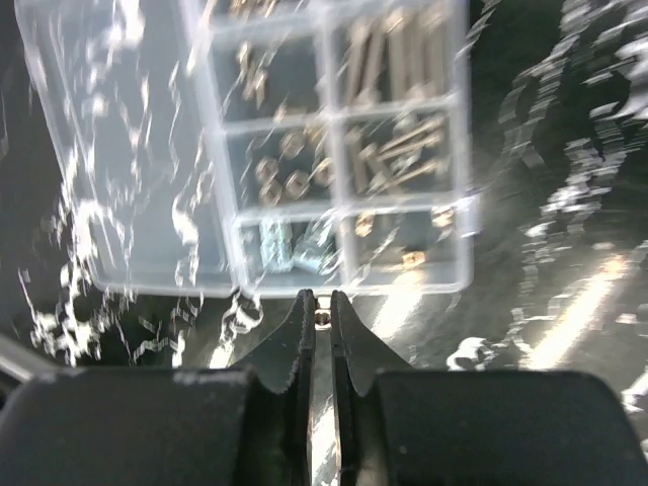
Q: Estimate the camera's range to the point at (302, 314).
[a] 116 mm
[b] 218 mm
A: a
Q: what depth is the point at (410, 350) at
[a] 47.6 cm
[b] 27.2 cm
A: b
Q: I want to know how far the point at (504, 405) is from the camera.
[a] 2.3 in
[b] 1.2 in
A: b
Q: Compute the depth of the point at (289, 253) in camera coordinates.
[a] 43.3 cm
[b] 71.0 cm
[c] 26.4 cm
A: c
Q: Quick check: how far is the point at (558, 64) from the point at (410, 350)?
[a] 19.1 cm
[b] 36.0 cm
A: a
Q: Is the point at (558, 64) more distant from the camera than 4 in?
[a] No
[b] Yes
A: b
